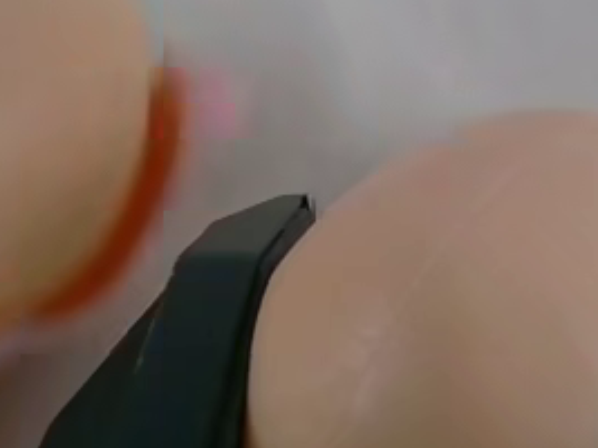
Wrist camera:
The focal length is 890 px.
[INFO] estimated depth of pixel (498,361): 0.06 m
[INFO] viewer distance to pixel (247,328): 0.07 m
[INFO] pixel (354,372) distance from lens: 0.06 m
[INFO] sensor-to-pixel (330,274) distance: 0.07 m
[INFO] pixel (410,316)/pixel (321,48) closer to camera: pixel (410,316)
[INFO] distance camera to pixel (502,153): 0.07 m
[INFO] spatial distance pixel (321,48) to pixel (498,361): 0.08 m
